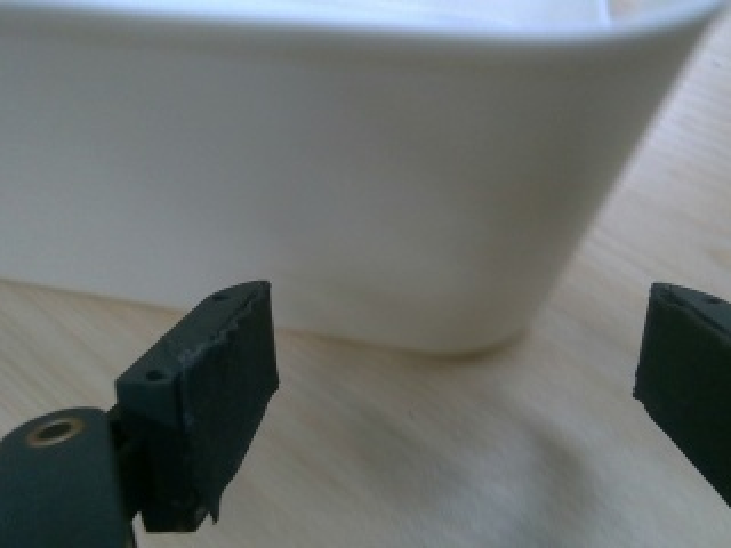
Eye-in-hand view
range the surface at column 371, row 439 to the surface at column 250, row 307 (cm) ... 6.1
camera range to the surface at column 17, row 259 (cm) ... 15.4
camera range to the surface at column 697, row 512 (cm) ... 11.4
